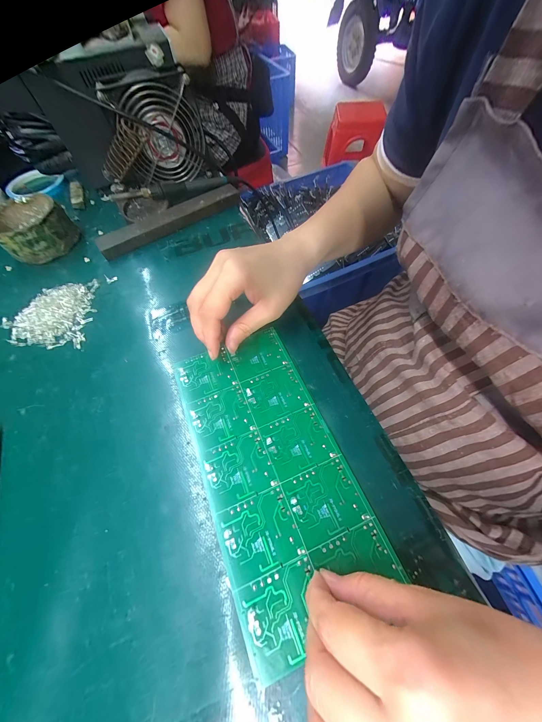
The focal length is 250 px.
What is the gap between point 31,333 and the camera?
0.269 metres

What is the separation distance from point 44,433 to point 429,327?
1.245 feet

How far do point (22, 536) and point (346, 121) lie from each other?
1736 mm

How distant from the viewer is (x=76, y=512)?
19.1 centimetres

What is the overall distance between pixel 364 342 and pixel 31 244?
0.430m

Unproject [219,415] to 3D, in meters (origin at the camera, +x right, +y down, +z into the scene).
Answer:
(-0.046, 0.048, 0.216)

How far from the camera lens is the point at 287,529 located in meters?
0.174

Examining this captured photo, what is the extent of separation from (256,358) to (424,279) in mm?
159

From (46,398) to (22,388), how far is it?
0.030 m

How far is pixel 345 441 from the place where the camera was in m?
0.209

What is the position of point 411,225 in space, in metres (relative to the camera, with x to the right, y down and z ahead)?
(0.111, -0.108, 0.195)

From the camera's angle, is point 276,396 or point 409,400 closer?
point 276,396

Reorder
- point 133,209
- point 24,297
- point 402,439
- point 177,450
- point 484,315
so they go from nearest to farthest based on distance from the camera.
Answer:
point 484,315 → point 177,450 → point 402,439 → point 24,297 → point 133,209

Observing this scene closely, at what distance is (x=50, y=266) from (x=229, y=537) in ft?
1.281

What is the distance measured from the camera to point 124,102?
0.979 ft

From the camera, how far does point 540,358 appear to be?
14.9cm

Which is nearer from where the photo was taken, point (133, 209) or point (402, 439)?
point (402, 439)

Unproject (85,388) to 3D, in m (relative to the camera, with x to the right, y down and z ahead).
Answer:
(-0.182, 0.027, 0.241)

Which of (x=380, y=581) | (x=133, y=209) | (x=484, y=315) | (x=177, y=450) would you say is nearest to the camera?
(x=380, y=581)

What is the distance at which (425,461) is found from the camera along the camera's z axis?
24.3 centimetres

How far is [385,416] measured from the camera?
0.893 ft

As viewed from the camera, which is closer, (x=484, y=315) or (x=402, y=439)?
(x=484, y=315)

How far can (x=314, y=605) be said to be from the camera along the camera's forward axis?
0.126m
